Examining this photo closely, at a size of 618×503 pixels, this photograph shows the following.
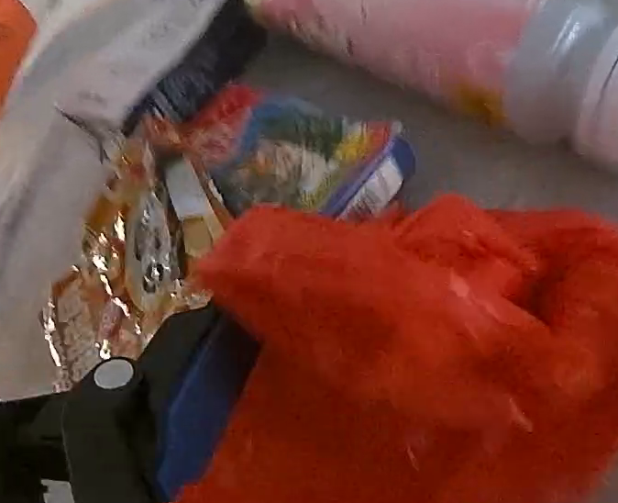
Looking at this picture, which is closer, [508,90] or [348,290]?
[348,290]

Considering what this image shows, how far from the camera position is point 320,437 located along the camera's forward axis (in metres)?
0.105

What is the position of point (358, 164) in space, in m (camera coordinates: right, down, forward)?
(0.014, -0.024, 0.156)

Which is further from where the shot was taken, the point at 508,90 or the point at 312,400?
the point at 508,90

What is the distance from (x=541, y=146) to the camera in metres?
0.158

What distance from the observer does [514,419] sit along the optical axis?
0.297ft

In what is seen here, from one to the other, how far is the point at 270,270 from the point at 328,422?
3.1 centimetres

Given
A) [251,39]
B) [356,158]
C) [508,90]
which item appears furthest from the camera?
[251,39]

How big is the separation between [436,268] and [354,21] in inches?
4.16

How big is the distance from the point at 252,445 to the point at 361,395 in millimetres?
29

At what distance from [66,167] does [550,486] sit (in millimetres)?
245

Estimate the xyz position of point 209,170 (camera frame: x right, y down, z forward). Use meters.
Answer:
(-0.030, -0.023, 0.169)

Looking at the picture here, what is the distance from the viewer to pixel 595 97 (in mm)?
121

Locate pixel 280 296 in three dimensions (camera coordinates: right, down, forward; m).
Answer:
(-0.005, 0.008, 0.097)

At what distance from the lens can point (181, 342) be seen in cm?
9.5

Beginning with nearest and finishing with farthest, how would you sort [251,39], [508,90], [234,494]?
[234,494] → [508,90] → [251,39]

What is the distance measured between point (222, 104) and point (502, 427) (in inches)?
5.73

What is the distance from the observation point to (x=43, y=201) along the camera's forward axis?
0.254 metres

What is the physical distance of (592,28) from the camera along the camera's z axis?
121 mm

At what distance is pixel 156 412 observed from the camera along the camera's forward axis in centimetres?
8.2

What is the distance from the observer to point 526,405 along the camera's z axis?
9.0 centimetres

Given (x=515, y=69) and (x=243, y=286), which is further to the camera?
(x=515, y=69)
